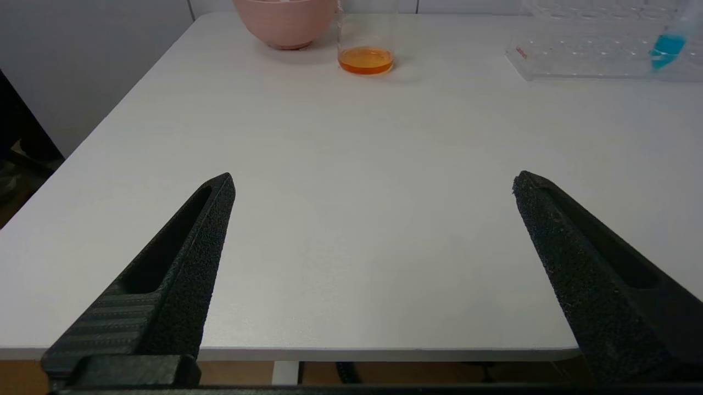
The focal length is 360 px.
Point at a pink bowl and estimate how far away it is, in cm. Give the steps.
Location: (285, 22)
Endpoints: (244, 24), (330, 24)
Size in pixels = 330 - 244 = 86 px
Physical size ≈ 11.7 cm
Depth = focal length · physical size / size in pixels = 360 · 11.7 / 86 = 49.0 cm
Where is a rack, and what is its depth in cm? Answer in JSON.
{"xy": [598, 52], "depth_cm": 44.3}
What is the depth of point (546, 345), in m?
0.21
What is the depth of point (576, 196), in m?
0.30
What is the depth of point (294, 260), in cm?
25.4
